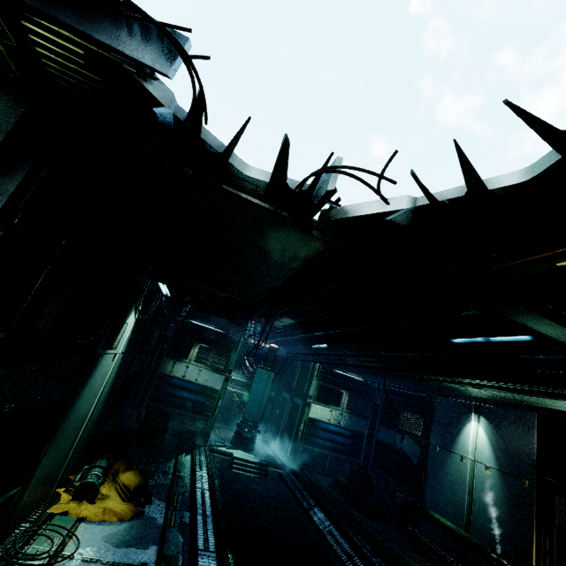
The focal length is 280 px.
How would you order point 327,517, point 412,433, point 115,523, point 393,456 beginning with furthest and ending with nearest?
point 393,456 → point 412,433 → point 327,517 → point 115,523

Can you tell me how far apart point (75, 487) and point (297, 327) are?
6232 mm

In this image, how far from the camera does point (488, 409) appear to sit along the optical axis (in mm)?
8672

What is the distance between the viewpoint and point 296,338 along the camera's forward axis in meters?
12.6

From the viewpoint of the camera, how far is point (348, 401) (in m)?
13.2

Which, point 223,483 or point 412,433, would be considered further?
point 412,433

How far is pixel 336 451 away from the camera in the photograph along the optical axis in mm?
12578

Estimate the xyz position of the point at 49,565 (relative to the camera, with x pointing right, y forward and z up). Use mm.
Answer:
(-3122, 3791, -3785)

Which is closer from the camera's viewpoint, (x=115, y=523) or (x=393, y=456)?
(x=115, y=523)

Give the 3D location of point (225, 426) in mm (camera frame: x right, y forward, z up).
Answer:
(-2968, 14727, -7478)

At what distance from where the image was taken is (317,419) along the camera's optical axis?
12562 millimetres

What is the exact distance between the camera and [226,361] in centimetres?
1198

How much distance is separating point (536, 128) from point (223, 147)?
6.22 feet

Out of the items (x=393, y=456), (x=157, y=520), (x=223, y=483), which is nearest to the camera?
(x=157, y=520)

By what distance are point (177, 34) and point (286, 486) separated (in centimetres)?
1259

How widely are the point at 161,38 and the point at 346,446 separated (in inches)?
579

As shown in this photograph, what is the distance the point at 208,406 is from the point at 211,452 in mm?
1670

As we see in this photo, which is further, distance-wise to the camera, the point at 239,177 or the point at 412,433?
the point at 412,433

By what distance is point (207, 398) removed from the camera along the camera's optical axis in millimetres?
11617

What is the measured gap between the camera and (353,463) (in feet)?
41.3

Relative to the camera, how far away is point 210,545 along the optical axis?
528cm

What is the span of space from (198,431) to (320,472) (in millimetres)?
5517

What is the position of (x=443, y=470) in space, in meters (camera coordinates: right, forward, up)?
(5.26, 9.27, -6.13)
